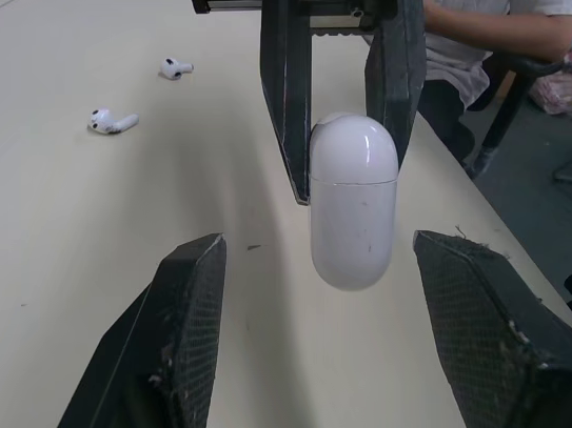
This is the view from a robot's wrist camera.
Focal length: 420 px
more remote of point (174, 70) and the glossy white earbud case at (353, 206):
Point (174, 70)
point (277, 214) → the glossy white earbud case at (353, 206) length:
142 mm
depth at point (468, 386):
73 mm
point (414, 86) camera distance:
119 mm
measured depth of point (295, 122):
118 mm
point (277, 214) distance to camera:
233 mm
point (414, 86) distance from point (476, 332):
76 mm
